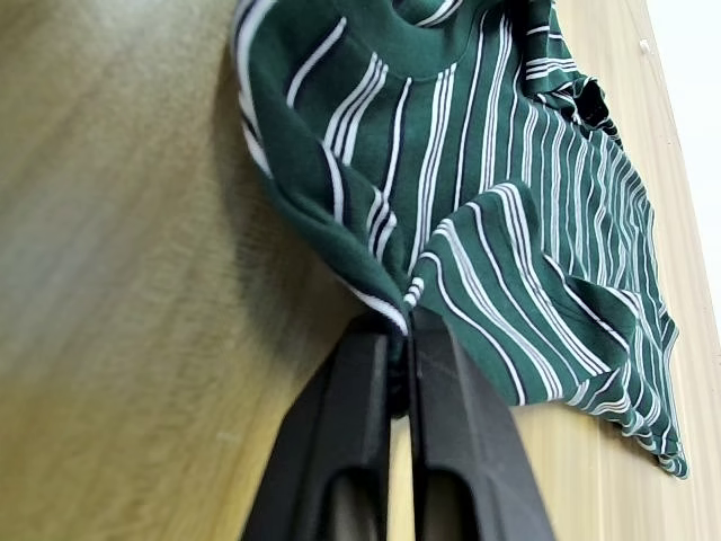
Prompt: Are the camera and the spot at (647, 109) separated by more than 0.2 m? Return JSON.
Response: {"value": true}

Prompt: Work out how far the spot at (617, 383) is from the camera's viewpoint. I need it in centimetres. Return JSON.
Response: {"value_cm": 19.4}

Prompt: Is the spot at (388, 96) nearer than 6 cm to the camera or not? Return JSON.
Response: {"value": false}

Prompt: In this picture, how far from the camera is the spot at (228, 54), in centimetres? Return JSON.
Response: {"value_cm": 10.4}

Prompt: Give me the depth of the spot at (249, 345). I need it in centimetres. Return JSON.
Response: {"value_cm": 9.4}

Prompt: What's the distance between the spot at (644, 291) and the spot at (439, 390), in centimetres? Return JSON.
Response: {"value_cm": 34.6}

